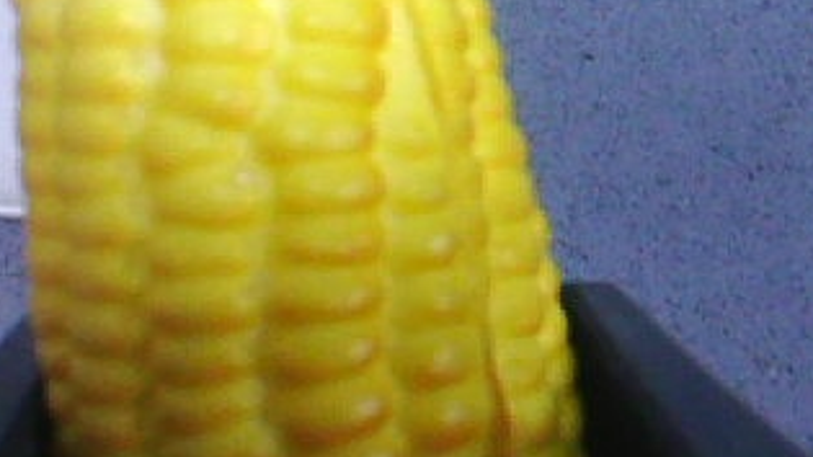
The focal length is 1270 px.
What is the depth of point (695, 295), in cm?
48.8
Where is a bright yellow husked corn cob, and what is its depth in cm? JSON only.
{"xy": [303, 342], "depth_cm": 9.0}
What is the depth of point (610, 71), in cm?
55.5
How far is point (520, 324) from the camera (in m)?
0.099
